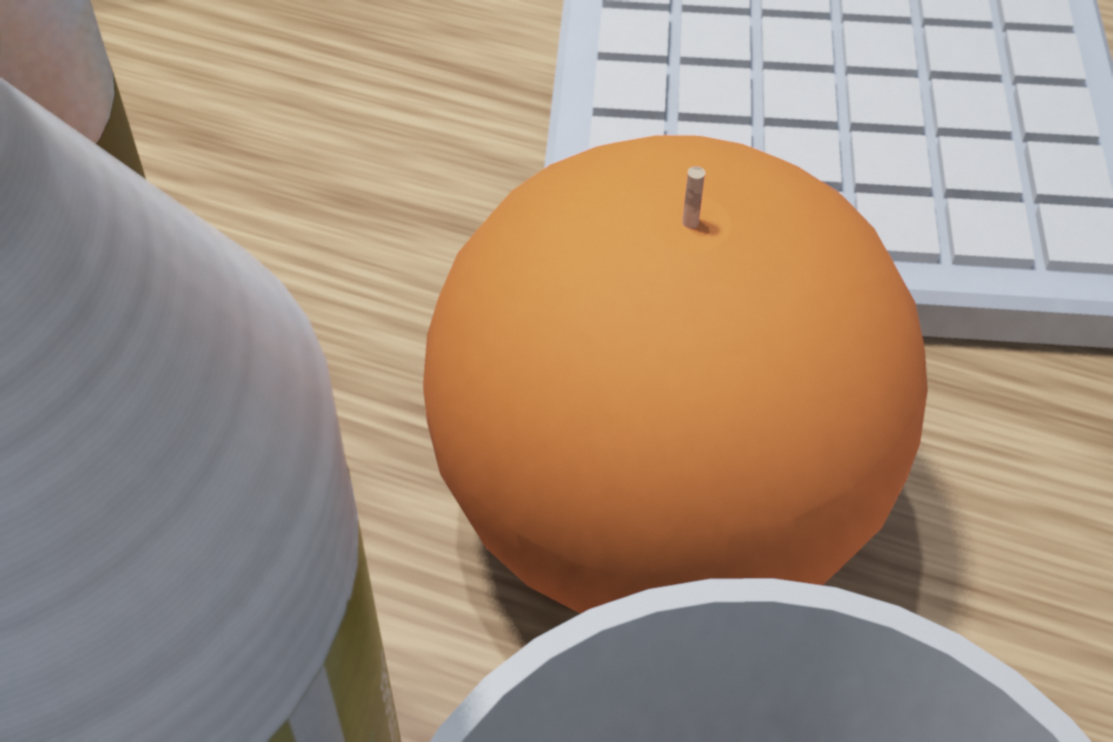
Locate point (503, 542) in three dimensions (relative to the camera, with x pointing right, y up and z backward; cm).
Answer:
(-0.8, -2.7, -22.1)

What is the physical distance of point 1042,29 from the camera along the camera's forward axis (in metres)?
0.333

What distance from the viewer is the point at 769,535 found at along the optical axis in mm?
206

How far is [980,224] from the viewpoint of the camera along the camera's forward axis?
0.957 feet

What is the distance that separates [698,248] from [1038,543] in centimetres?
10.4

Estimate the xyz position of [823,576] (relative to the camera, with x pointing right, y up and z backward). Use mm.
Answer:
(42, -32, -221)

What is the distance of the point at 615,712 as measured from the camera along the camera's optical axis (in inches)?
6.86

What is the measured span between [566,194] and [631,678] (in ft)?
0.263

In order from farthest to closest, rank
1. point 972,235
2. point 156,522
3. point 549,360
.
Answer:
point 972,235 > point 549,360 > point 156,522

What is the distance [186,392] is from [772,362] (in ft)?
0.360

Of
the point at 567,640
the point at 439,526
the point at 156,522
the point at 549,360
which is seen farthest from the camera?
the point at 439,526

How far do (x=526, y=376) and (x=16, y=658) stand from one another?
0.365 ft

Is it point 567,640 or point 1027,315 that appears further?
point 1027,315

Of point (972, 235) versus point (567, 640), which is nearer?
point (567, 640)

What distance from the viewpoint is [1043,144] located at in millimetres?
307

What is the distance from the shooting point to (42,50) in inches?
6.88

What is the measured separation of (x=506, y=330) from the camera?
209mm

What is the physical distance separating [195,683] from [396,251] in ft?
0.674

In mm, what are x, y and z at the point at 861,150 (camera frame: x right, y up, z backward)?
(66, 48, -305)

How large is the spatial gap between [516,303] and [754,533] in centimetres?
4.8

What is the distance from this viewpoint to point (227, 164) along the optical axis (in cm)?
32.5

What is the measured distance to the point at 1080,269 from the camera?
28.7cm

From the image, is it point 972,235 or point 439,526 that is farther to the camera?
point 972,235
